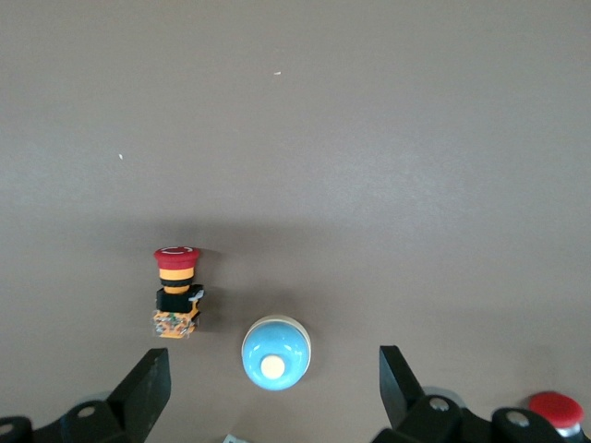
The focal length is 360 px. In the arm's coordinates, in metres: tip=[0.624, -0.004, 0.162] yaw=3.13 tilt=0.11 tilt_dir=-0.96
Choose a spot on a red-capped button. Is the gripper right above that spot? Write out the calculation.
Red-capped button: pixel (179, 257)
Where the gripper would land: (296, 282)
Error right in the image ≈ -0.097 m
Error up in the image ≈ 0.027 m
Image right, in the arm's axes = (cos(yaw), sin(yaw)) = (cos(3.13), sin(3.13)) = (-1.000, 0.012)
Image up, in the arm's axes = (-sin(yaw), cos(yaw)) = (-0.012, -1.000)
Move = error right × image right + error up × image up = -0.097 × (-1.000, 0.012) + 0.027 × (-0.012, -1.000) = (0.097, -0.028) m
Goal = tip + move = (0.624, -0.004) + (0.097, -0.028) = (0.721, -0.032) m
Distance to move = √(0.097² + (-0.028)²) = 0.101 m
Lined up (within 0.02 m)? 0.101 ≥ 0.02, so no
